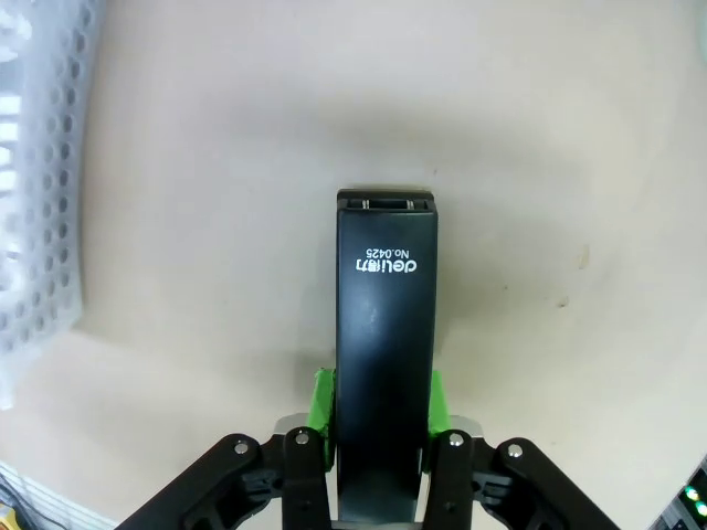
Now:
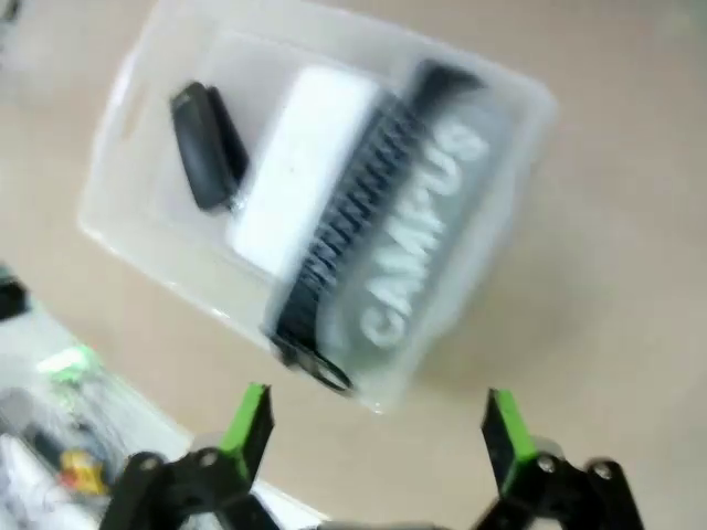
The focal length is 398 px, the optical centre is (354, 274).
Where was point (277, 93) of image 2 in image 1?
out of view
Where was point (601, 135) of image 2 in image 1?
out of view
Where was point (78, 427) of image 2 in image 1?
out of view
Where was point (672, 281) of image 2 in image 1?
[490, 58]
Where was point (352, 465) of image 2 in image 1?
[128, 471]
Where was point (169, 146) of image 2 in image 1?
out of view
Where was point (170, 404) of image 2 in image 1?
out of view
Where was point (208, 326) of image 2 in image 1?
out of view
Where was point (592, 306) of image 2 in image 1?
[331, 142]
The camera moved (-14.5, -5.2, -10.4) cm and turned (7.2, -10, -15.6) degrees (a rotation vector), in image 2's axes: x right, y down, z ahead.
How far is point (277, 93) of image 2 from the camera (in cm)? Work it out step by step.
In image 1: out of view, so can't triangulate
Depth by eye ≈ 29.5 cm
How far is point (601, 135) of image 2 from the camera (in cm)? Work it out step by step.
In image 1: out of view, so can't triangulate
Depth by eye ≈ 23.6 cm
